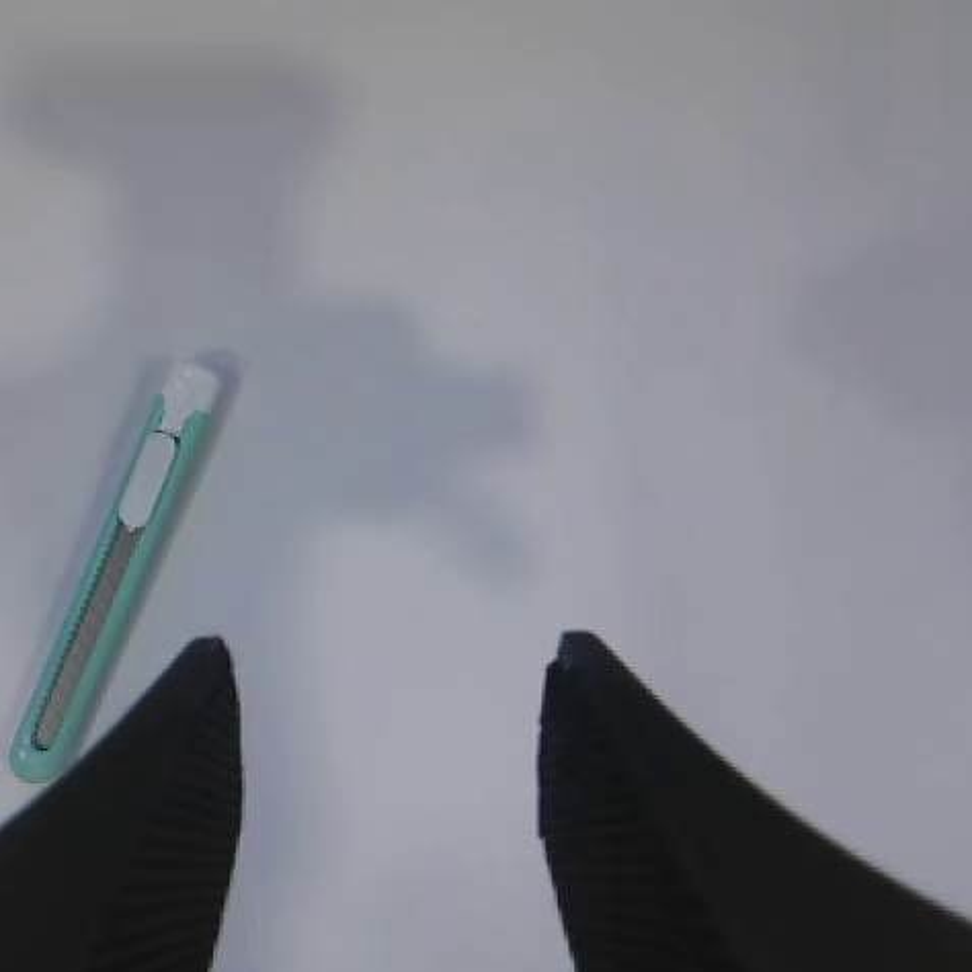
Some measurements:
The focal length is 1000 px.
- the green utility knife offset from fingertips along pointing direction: 0.155 metres.
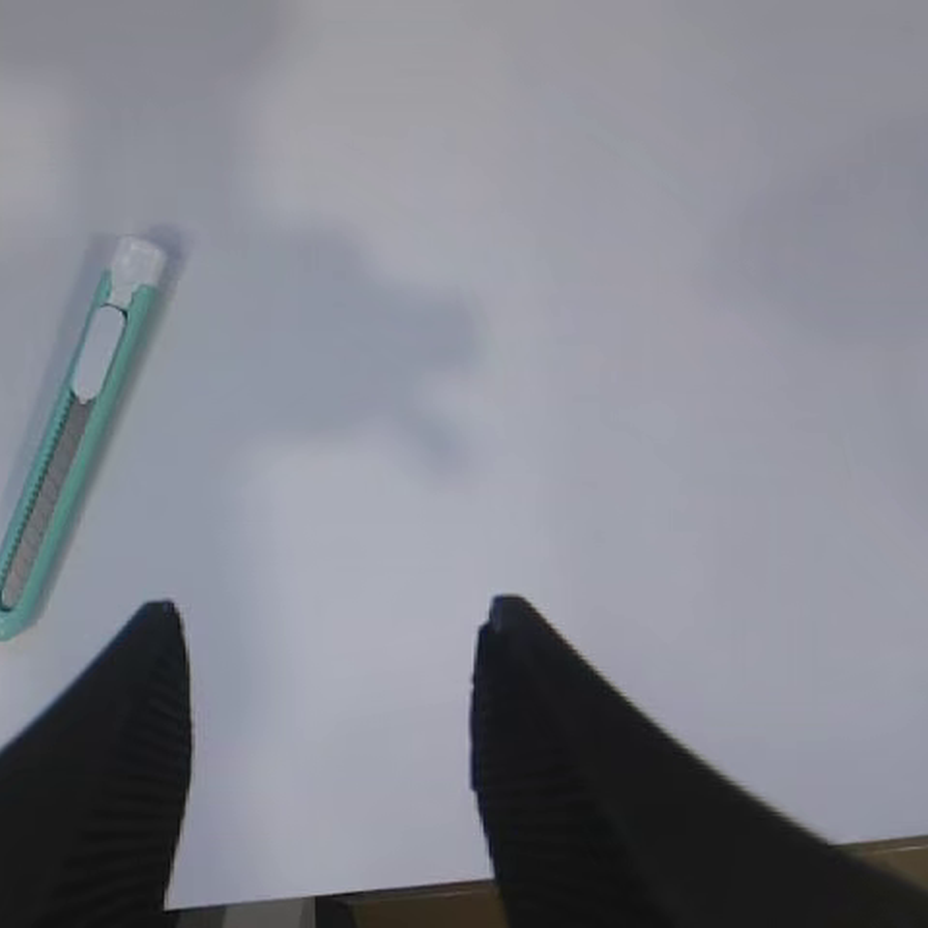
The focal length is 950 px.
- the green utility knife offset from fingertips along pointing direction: 0.155 metres.
